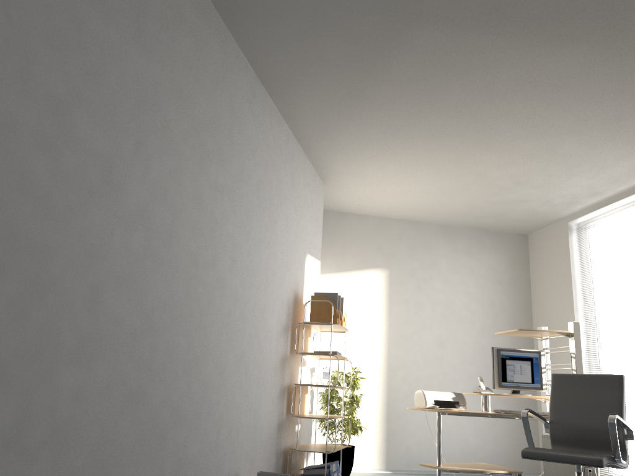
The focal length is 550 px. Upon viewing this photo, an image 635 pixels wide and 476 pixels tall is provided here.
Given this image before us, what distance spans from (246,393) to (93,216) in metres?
1.93

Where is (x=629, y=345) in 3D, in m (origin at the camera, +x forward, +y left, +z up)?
(5.68, -3.22, -1.11)

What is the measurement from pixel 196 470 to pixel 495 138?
349 cm

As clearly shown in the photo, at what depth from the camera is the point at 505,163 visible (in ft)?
17.1

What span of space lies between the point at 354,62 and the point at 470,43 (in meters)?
0.77

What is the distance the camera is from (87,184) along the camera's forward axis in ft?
6.90

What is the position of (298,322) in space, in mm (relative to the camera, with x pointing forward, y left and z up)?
(4900, 169, -754)

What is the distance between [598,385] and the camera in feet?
12.6

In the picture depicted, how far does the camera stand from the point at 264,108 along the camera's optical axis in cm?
410

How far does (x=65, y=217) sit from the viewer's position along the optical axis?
6.50ft

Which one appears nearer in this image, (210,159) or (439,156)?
(210,159)

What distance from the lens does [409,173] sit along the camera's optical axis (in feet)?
18.2

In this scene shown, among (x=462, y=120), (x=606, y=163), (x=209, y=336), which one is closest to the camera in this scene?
(x=209, y=336)

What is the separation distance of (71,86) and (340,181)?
398 cm

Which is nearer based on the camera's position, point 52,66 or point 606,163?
point 52,66

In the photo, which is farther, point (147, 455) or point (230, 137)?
point (230, 137)

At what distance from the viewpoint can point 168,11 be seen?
2735 millimetres

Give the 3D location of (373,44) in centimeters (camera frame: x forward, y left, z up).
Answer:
(354, -36, 124)

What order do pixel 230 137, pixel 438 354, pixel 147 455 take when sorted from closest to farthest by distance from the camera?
1. pixel 147 455
2. pixel 230 137
3. pixel 438 354

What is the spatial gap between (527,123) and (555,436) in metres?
2.38

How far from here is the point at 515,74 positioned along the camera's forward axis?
3.77 m

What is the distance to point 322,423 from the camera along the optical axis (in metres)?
5.57

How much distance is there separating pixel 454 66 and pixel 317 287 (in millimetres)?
2679
